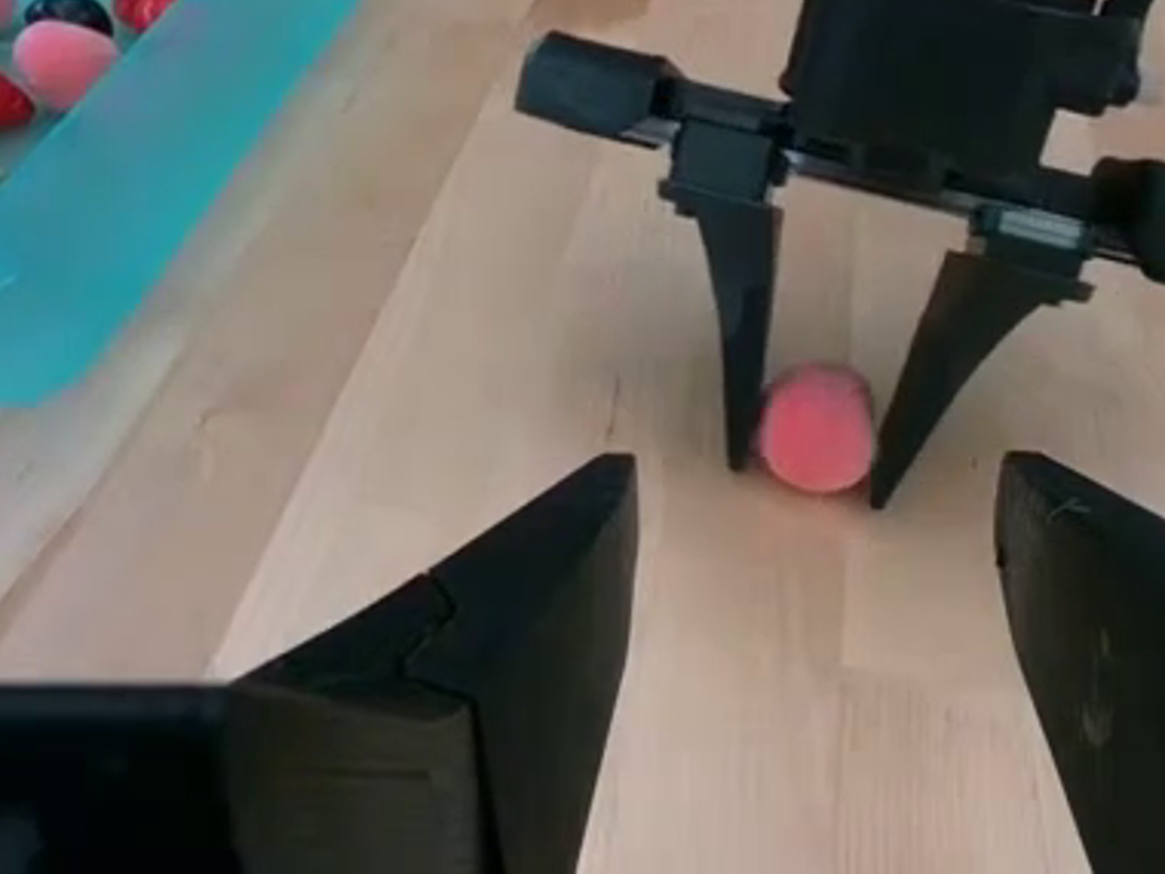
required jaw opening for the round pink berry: 1.2 inches
